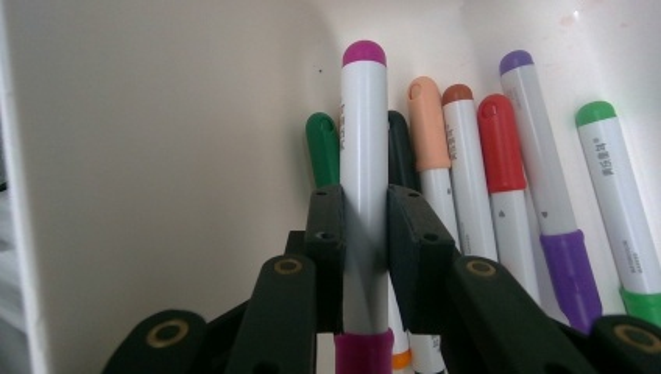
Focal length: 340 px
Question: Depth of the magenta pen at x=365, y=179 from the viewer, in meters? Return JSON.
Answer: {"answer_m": 0.105}

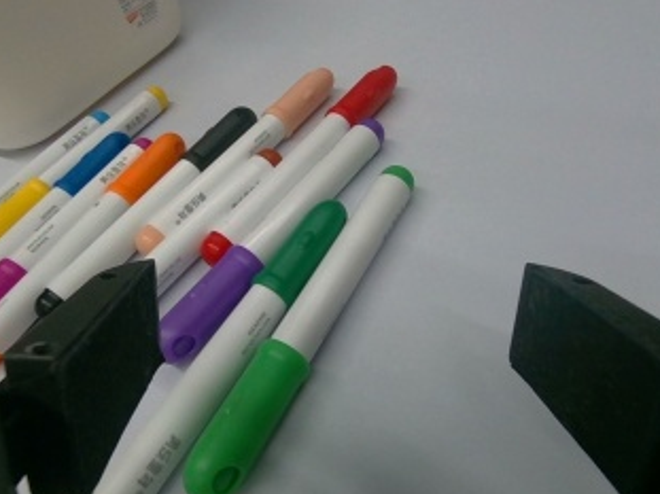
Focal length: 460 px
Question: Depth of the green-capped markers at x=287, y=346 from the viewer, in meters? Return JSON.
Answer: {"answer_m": 0.139}

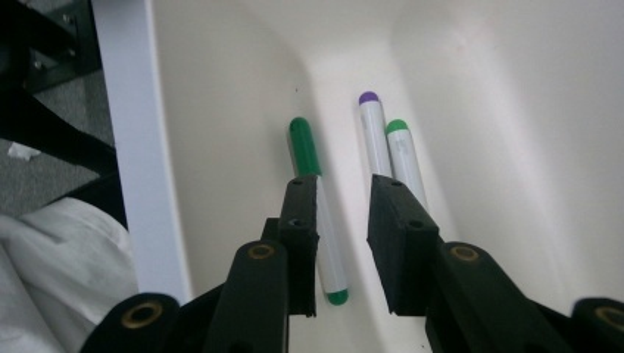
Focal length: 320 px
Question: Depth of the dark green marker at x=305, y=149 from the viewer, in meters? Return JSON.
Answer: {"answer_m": 0.229}

